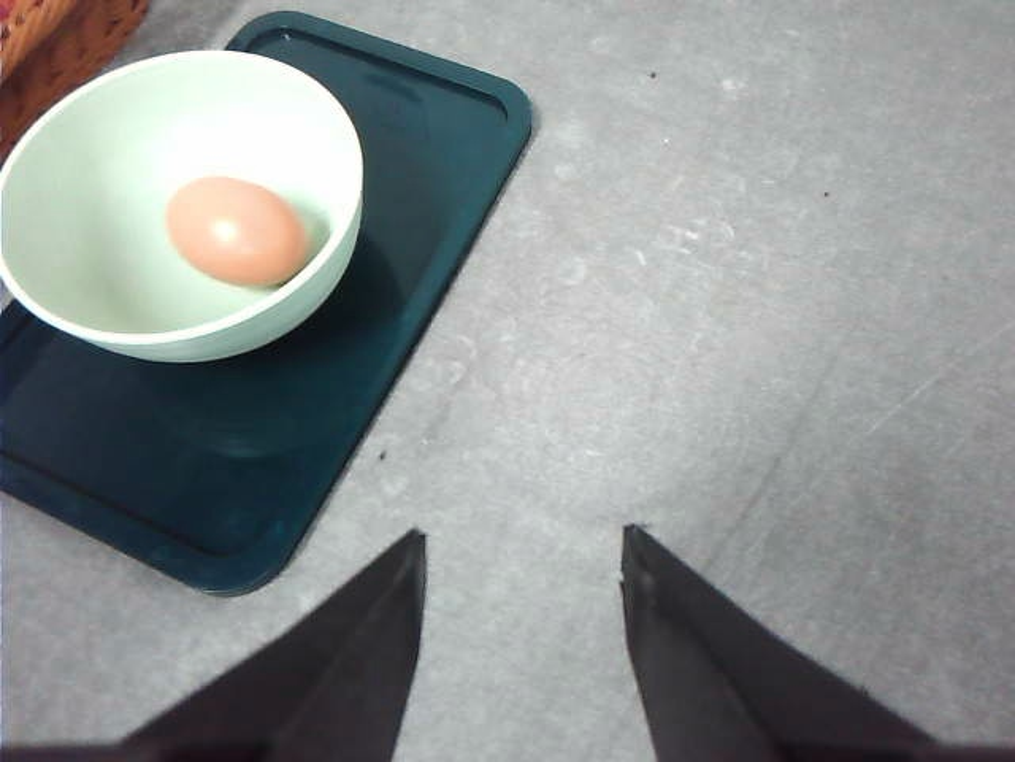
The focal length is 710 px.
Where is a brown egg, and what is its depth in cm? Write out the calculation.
Location: (230, 226)
Edge pixels: (167, 214), (305, 248)
Apparent size = sqrt((305 - 167)^2 + (248 - 214)^2) = 142 px
Actual size ≈ 5.5 cm
Distance = focal length * actual size / apparent size = 710 * 5.5 / 142 = 27.5 cm
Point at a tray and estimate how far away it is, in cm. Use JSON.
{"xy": [202, 467], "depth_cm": 28.2}
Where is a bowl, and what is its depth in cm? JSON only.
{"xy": [89, 261], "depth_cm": 29.0}
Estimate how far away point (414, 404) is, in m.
0.297
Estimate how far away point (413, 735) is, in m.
0.247
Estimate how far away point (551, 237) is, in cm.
33.1
